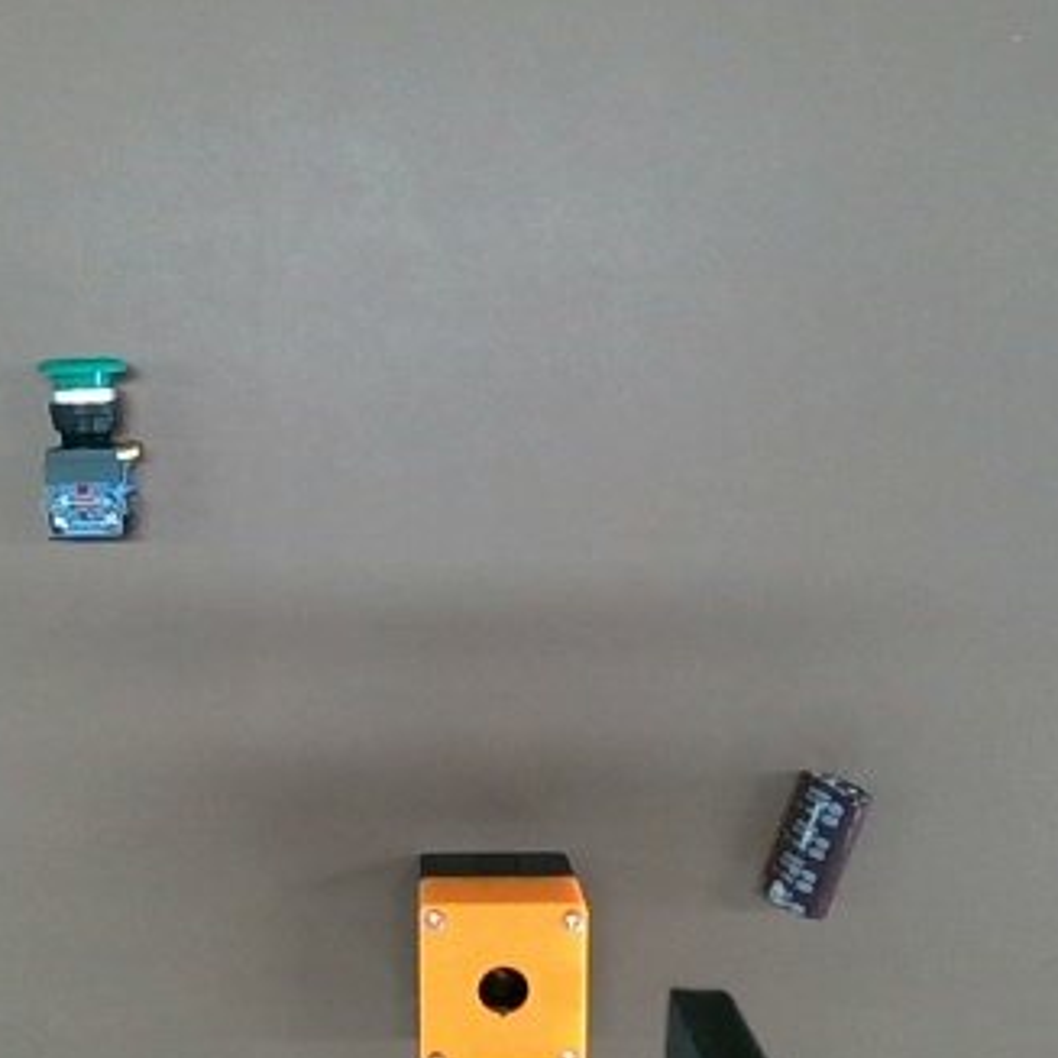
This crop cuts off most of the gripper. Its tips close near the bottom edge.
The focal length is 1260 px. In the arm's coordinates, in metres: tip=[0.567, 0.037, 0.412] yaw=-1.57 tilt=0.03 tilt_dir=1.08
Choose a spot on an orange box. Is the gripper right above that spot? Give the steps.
Orange box: at (503, 923)
Spot straight below the gripper: (383, 601)
Error right in the picture ~ 0.052 m
Error up in the picture ~ -0.133 m
Picture right, in the arm's axes = (cos(yaw), sin(yaw)) = (cos(-1.57), sin(-1.57)) = (0.001, -1.000)
Picture up, in the arm's axes = (-sin(yaw), cos(yaw)) = (1.000, 0.001)
Move = error right * picture right + error up * picture up = 0.052 * (0.001, -1.000) + (-0.133) * (1.000, 0.001) = (-0.133, -0.052) m
Target = tip + move = (0.567, 0.037) + (-0.133, -0.052) = (0.434, -0.015) m
Length of the move = sqrt((-0.133)**2 + (-0.052)**2) = 0.143 m
Lined up (within 0.02 m)? 0.143 >= 0.02, so no
